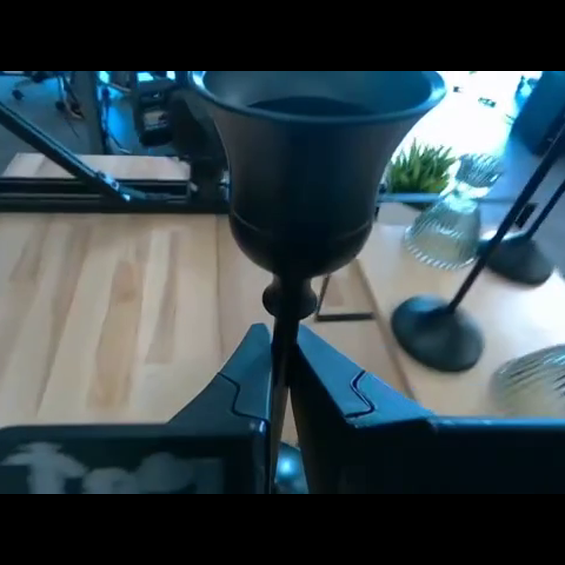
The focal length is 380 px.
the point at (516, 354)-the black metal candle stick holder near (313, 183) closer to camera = the black metal candle stick holder near (313, 183)
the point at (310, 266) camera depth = 8.1 centimeters
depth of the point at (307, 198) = 7.1 centimeters
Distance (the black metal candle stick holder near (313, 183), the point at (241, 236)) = 2.1 centimeters
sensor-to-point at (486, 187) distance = 33.6 centimeters
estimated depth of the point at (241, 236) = 8.2 centimeters
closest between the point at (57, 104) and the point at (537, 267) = the point at (537, 267)
